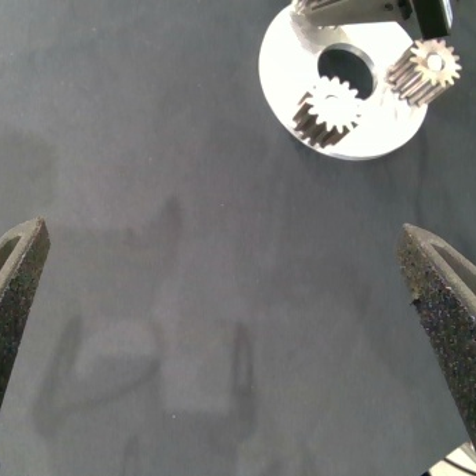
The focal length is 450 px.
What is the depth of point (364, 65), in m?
0.316
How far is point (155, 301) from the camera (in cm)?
25.9
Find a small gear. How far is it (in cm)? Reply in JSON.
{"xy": [422, 75], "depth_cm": 27.8}
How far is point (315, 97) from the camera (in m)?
0.257
